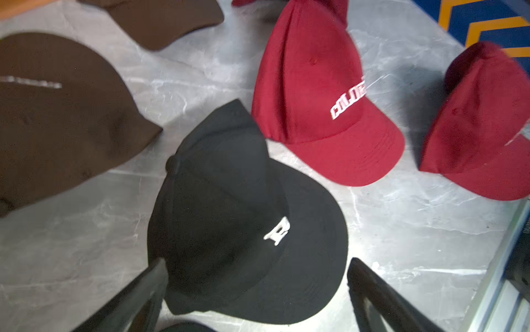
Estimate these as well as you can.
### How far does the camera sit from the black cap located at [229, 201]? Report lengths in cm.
around 14 cm

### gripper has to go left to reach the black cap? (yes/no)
yes

